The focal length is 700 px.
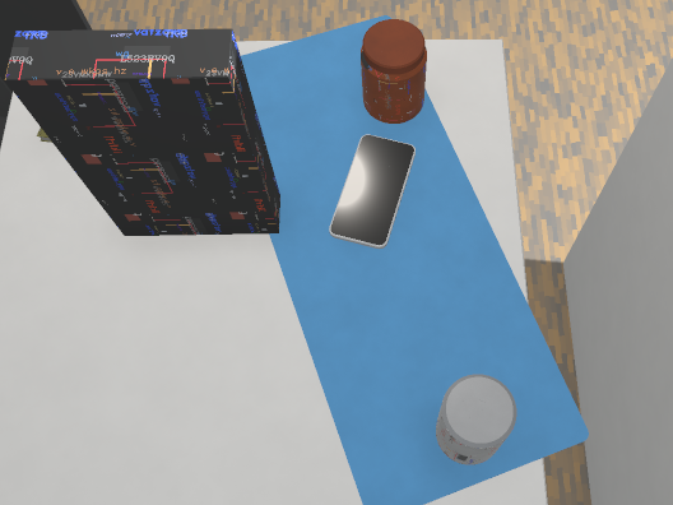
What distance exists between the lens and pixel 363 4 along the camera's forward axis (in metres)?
2.091

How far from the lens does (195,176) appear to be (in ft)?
2.548

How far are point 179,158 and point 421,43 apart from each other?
32.7cm

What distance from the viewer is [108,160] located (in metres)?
0.752

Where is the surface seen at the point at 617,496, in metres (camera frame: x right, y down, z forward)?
(0.536, 0.465, 1.275)

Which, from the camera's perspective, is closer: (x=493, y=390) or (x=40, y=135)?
(x=493, y=390)

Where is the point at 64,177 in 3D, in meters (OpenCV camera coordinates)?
(-0.346, -0.094, 0.950)

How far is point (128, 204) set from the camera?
83.4 cm

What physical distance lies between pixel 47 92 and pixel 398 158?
0.423 meters

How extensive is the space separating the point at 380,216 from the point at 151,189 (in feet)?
0.888

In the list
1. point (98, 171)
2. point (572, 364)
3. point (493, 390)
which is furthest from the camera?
point (572, 364)

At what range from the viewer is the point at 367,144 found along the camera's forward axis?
0.931m

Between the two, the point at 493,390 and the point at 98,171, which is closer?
the point at 493,390

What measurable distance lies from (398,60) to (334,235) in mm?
222

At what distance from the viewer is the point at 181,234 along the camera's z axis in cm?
89.7

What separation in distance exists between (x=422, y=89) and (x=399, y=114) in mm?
42

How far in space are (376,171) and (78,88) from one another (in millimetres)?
382

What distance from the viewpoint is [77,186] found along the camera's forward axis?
943 millimetres

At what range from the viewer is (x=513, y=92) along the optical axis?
75.80 inches

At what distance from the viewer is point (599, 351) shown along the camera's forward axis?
4.569ft

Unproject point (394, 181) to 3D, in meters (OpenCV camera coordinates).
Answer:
(0.075, -0.090, 0.904)

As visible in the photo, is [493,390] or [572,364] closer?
[493,390]

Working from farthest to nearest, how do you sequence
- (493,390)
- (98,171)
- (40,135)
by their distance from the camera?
(40,135), (98,171), (493,390)
